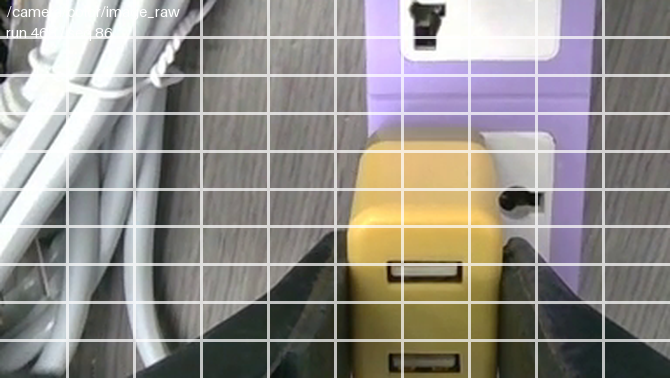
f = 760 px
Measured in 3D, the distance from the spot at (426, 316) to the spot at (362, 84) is eight centimetres.
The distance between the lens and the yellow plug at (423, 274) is thirteen centimetres.
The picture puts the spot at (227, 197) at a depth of twenty-one centimetres.
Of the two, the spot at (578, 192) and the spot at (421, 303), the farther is the spot at (578, 192).
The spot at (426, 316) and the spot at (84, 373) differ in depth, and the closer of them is the spot at (426, 316).
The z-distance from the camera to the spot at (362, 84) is nineteen centimetres.
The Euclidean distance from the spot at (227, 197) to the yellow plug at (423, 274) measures nine centimetres.
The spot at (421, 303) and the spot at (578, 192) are six centimetres apart.
